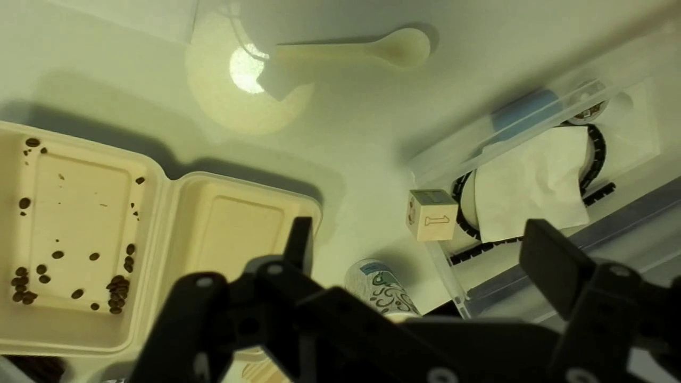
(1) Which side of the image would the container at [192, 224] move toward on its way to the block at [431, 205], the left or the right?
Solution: right
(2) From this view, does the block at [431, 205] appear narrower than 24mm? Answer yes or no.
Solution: no
